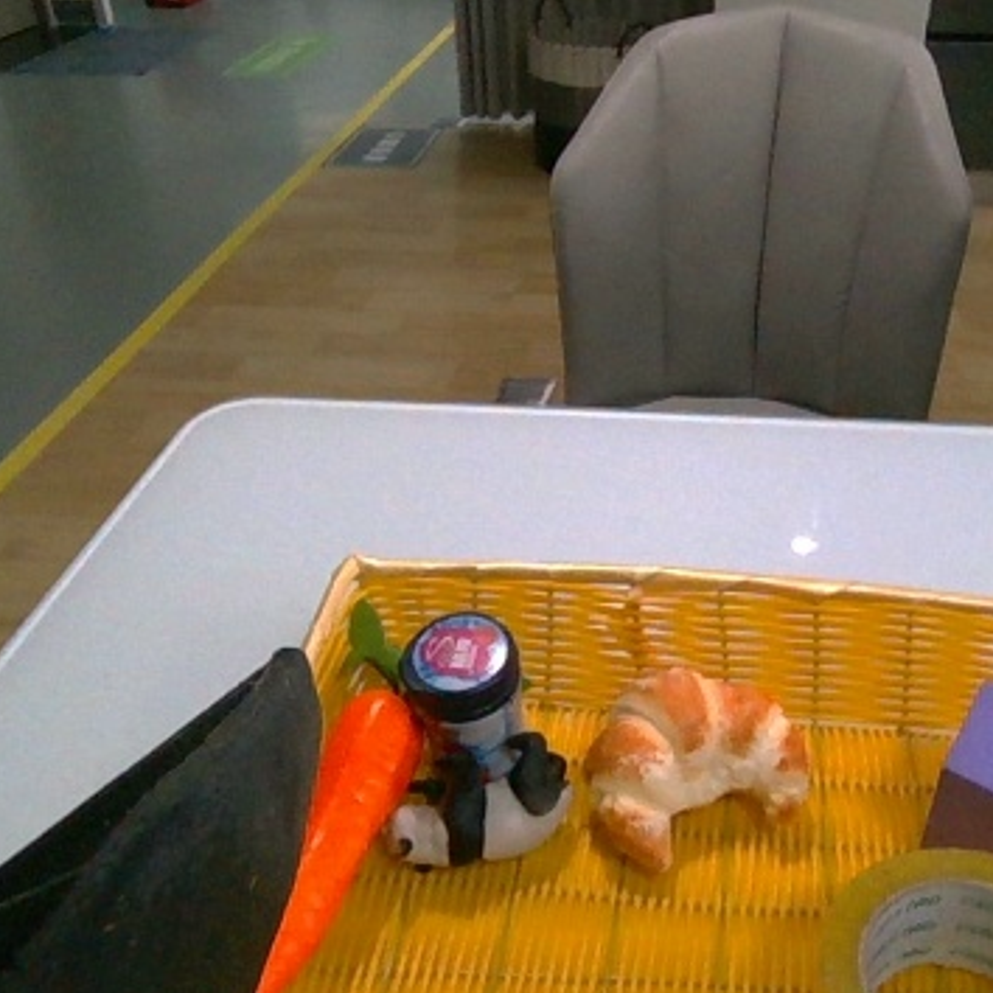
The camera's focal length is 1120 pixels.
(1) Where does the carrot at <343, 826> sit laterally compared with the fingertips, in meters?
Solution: left: 0.128 meters
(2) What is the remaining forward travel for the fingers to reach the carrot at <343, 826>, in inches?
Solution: 8.9 inches
